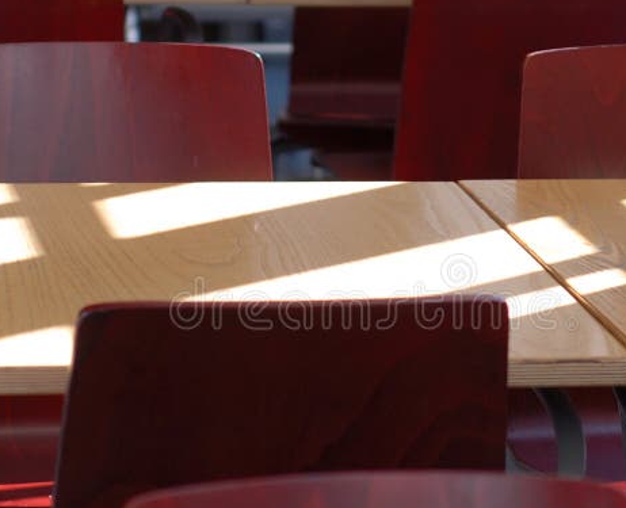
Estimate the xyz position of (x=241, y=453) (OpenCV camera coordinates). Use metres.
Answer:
(-0.06, 0.16, 2.34)

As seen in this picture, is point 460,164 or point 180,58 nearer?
point 180,58

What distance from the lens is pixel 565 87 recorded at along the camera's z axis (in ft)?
13.1

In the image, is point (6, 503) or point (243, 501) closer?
point (243, 501)

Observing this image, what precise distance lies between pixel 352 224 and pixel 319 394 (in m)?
1.06

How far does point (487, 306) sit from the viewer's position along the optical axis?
2.28m

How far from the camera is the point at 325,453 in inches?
92.1

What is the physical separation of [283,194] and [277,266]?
1.70ft

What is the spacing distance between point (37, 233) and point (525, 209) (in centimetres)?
60

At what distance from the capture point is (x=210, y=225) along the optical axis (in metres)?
3.35

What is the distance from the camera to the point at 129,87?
12.8 ft

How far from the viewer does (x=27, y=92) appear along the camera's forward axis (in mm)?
3883

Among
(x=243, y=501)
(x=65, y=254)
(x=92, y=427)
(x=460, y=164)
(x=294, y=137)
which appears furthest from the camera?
(x=294, y=137)

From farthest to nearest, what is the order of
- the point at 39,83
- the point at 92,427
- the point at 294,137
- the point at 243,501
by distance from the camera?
the point at 294,137, the point at 39,83, the point at 92,427, the point at 243,501

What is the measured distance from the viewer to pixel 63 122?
390 cm

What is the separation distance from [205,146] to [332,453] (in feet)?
5.22

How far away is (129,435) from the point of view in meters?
2.29

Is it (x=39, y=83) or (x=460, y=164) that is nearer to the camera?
(x=39, y=83)

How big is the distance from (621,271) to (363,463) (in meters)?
0.81

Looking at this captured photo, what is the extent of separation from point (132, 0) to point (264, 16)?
16.0 feet

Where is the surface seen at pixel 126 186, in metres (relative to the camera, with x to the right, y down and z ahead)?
(-0.23, -0.08, 3.64)

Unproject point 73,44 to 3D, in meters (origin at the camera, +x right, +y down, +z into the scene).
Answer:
(-0.31, -0.27, 3.88)

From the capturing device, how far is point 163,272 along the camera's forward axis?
3.04m
